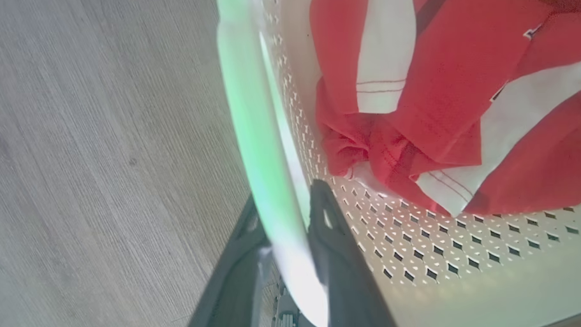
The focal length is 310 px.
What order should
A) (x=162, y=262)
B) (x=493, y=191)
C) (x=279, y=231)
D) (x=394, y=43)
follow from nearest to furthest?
(x=279, y=231)
(x=394, y=43)
(x=493, y=191)
(x=162, y=262)

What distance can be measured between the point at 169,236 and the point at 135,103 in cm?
18.3

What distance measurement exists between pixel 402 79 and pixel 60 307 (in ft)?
1.818

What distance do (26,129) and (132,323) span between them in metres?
0.307

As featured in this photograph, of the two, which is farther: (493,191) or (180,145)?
(180,145)

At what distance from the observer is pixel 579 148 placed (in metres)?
0.177

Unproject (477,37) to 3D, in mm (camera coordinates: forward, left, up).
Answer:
(145, -91, 61)

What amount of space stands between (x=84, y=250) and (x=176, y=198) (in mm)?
153

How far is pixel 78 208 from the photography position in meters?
0.427

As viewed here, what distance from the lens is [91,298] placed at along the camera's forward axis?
0.457 metres

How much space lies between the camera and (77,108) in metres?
0.398

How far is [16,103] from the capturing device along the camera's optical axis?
0.395 metres

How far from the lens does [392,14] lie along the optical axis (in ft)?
0.486

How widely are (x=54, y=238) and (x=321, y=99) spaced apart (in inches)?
17.52

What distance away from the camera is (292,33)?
0.188 metres

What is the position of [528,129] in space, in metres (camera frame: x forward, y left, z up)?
(0.160, -0.127, 0.018)

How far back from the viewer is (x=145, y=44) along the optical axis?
0.381 meters

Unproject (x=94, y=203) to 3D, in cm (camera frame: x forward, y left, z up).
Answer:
(42.5, 26.3, -5.3)

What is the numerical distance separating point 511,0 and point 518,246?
0.136 metres

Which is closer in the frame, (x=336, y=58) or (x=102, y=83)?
(x=336, y=58)

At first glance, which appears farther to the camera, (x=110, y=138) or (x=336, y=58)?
(x=110, y=138)

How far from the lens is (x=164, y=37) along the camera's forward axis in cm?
38.0

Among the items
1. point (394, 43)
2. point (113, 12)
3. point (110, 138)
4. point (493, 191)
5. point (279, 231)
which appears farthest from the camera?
point (110, 138)
